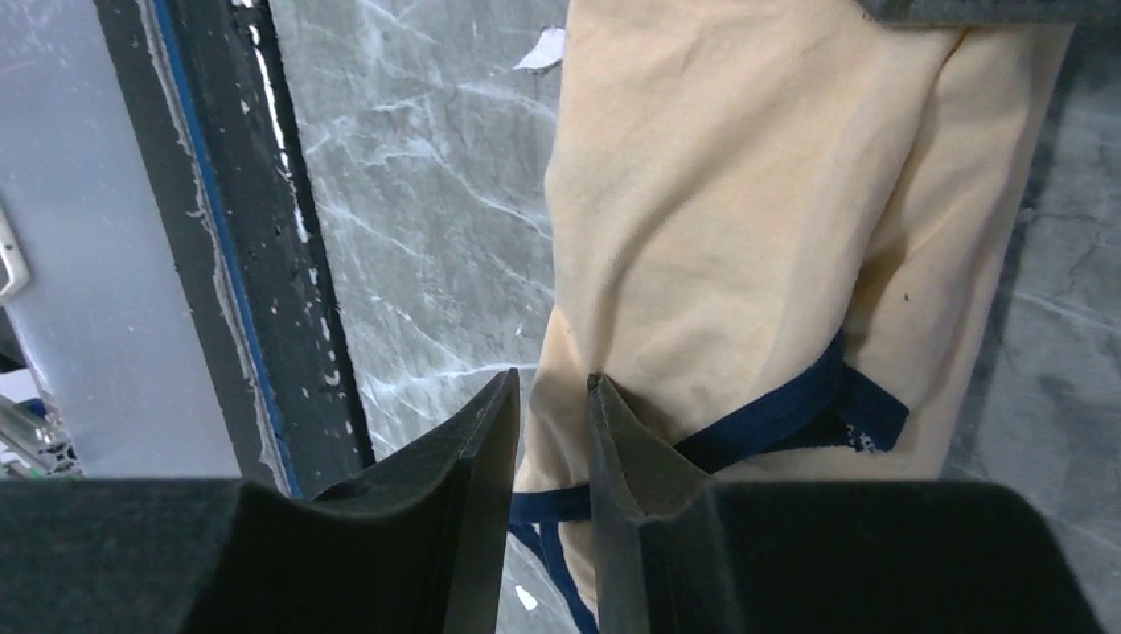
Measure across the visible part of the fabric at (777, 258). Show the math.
True size ≈ 8.2 cm
Edge pixels: (555, 236), (995, 280)
Size in the image = √((995 − 555)² + (280 − 236)²) = 442 px
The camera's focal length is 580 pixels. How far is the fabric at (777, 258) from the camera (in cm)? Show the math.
Depth = focal length × true size ÷ size in the image = 580 × 8.2 ÷ 442 = 10.8 cm
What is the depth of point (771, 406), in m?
0.100
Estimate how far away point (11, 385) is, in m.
0.737
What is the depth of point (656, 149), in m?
0.110
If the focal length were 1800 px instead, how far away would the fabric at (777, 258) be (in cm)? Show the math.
Depth = focal length × true size ÷ size in the image = 1800 × 8.2 ÷ 442 = 33.4 cm
